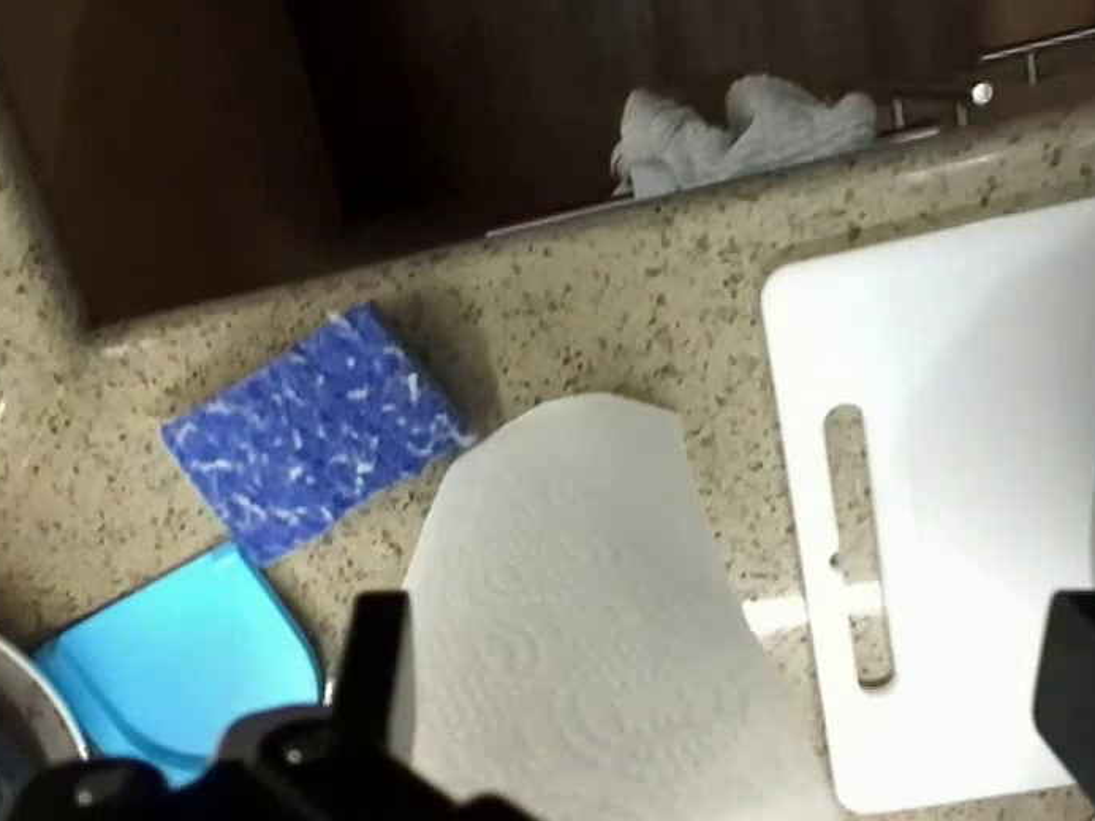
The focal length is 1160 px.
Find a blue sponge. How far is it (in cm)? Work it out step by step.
Pixel: (337, 424)
Endpoints: (270, 363), (360, 503)
Apparent size = √((360 − 270)² + (503 − 363)²) = 166 px
Physical size ≈ 6.4 cm
Distance from the camera = focal length × physical size ÷ apparent size = 1160 × 6.4 ÷ 166 = 44.7 cm
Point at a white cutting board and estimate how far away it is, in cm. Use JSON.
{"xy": [970, 329], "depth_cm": 44.1}
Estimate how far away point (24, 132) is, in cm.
45.1
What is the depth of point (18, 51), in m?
0.51
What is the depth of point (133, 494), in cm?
48.0
